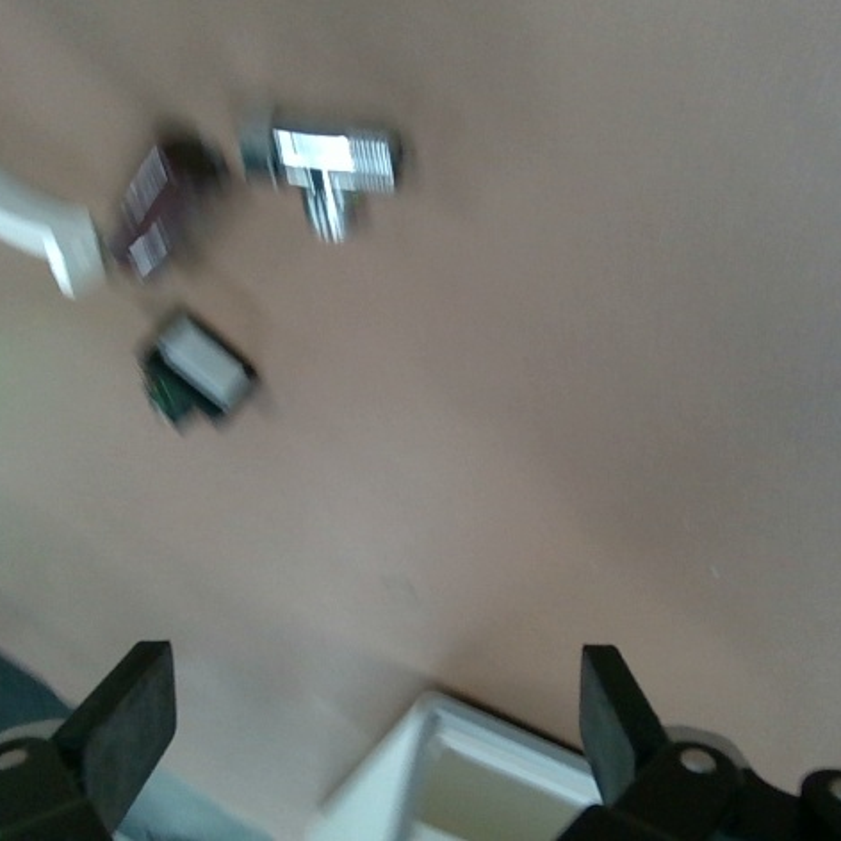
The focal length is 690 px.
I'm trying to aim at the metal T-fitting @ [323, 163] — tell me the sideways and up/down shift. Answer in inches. Approximately 1.0 in to the left and 5.8 in up.
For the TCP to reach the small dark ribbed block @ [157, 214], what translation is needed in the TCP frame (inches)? That's 3.7 in to the left, 5.3 in up and 4.7 in forward.
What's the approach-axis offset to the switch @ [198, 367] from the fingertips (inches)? Approx. 6.7 in.
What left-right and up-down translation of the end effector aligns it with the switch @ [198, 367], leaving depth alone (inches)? Move 3.7 in to the left and 2.9 in up to align with the switch @ [198, 367].
